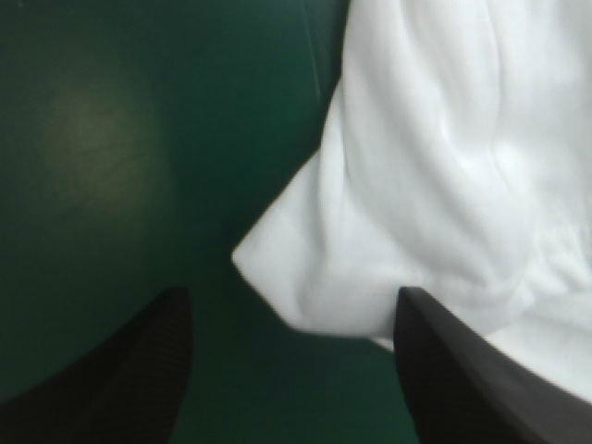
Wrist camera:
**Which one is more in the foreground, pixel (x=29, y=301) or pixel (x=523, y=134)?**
Pixel (x=523, y=134)

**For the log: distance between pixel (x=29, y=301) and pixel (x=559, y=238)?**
17.2cm

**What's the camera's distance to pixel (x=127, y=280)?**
15.3cm

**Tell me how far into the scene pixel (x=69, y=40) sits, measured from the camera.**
12.7cm

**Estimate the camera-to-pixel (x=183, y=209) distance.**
14.4cm

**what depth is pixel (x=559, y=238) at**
13.8cm

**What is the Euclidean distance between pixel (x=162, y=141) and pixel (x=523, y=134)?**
10.3cm

